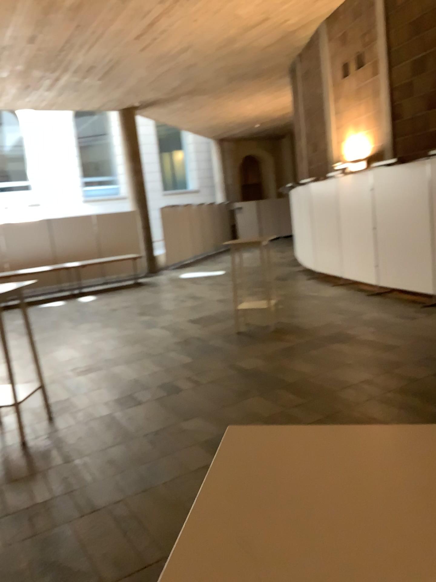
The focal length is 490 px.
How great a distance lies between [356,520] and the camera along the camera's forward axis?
0.60 meters

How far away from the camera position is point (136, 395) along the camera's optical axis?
439cm

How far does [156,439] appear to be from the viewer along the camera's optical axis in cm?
357

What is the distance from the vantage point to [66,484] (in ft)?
10.0

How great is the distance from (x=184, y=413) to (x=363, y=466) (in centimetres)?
336

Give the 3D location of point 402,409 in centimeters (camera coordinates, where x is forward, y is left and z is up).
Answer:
(354, -134, -90)

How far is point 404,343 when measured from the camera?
488cm

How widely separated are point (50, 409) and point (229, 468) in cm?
386

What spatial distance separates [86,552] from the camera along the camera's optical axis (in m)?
2.38

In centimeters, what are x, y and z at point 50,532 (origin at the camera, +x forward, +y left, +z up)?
(257, 88, -130)

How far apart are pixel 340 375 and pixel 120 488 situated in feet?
7.23

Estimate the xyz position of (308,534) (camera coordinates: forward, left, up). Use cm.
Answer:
(59, -11, -30)

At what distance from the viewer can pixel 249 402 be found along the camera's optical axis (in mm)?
4008

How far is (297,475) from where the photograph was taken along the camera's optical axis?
0.72 m

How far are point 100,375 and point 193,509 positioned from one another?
449 cm

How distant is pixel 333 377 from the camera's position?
4.27 m
